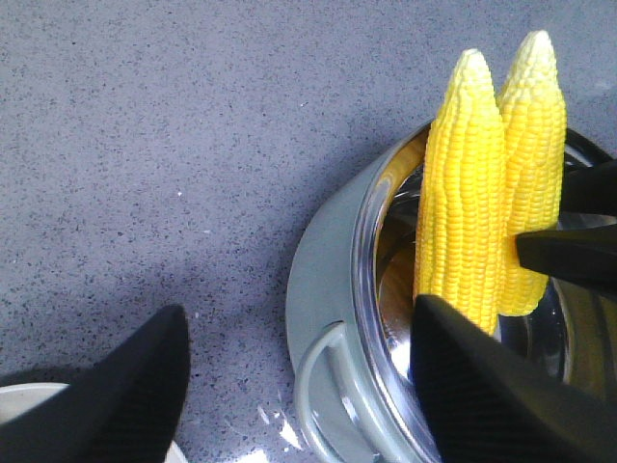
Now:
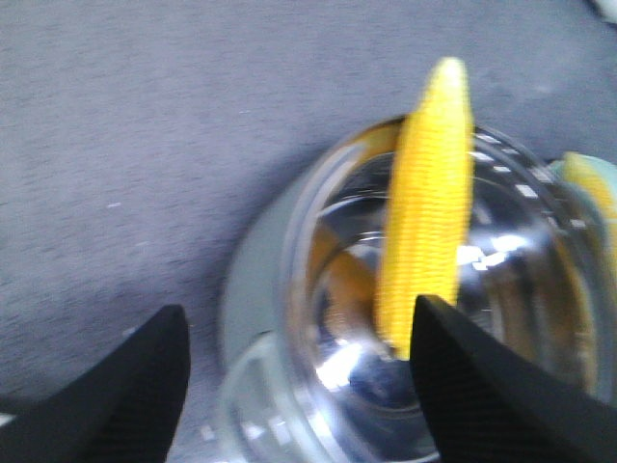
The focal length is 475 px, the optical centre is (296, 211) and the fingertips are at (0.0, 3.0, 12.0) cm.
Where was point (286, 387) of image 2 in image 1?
[360, 374]
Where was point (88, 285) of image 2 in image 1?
[158, 268]
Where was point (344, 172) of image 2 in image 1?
[407, 167]
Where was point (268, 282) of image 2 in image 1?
[337, 272]
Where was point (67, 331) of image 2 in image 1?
[139, 312]
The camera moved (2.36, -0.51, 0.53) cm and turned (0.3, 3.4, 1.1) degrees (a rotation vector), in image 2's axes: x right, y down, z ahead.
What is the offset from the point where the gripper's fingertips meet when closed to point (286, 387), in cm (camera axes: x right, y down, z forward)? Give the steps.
Same point in image 1: (360, 374)
Lens distortion: small
Corrected for the turn = (360, 374) rotated by (-0.3, -3.4, -1.1) degrees = (335, 375)
Shift in x = 335 - 286 = 49 px
Pixels from centre = 335 - 296 = 39 px
Depth = (focal length * move right - pixels from centre * move ahead) / shift = (475 * 2.36 - 39 * 0.53) / 49 = (1121 - 20.67) / 49 = 1100.33 / 49 = 22.5 cm
Right of the camera = (x - centre x) * depth / focal length = (286 - 296) * 22.5 / 475 = -0.5 cm
Down from the camera = (y - centre y) * depth / focal length = (387 - 211) * 22.5 / 475 = 8.3 cm
From the fingertips = (right, down, depth) - fingertips = (-0.5, 8.3, 22.5) - (0.0, 3.0, 12.0) = (-0.5, 5.3, 10.5) cm
If I closed now, would that point be between the fingertips? no
